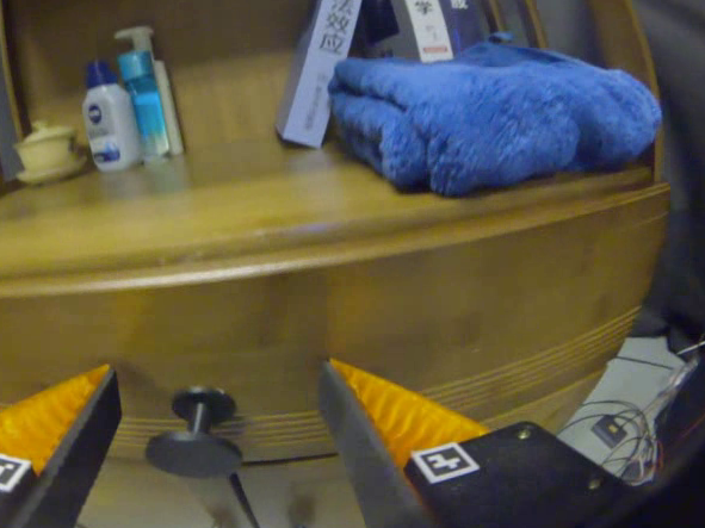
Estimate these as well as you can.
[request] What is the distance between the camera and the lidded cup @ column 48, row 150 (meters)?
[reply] 0.294 m
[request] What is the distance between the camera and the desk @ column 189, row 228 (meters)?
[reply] 0.149 m
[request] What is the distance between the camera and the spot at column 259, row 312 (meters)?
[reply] 0.136 m
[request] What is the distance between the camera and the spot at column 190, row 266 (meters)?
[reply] 0.129 m
